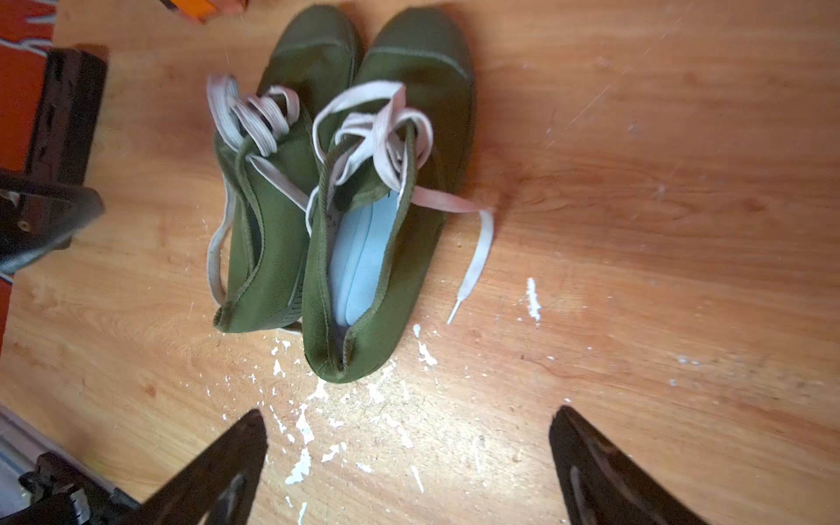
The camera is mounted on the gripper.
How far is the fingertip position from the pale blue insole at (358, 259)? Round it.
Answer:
Roughly 13 cm.
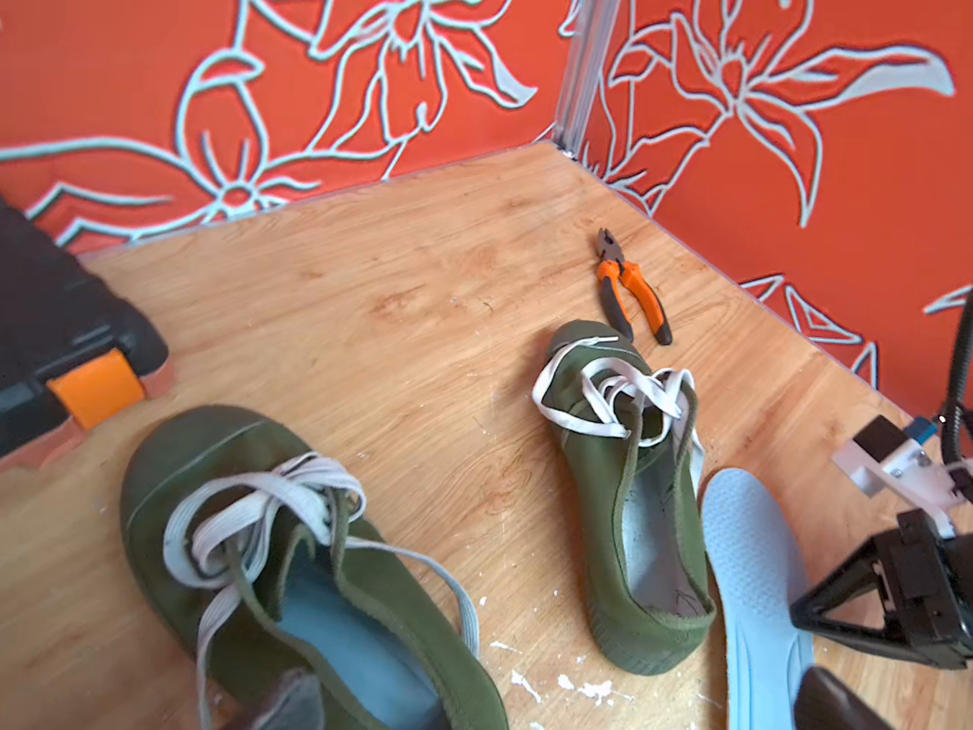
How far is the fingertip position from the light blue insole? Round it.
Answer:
Roughly 28 cm.
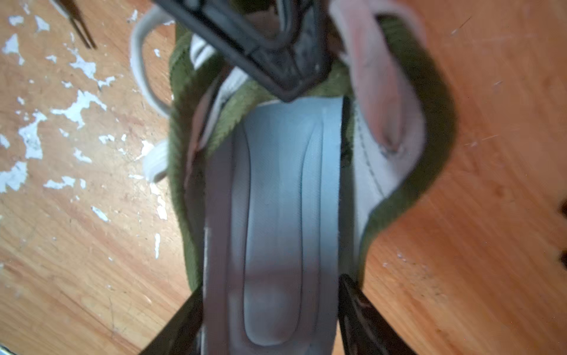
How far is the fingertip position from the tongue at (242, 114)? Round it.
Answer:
Roughly 8 cm.
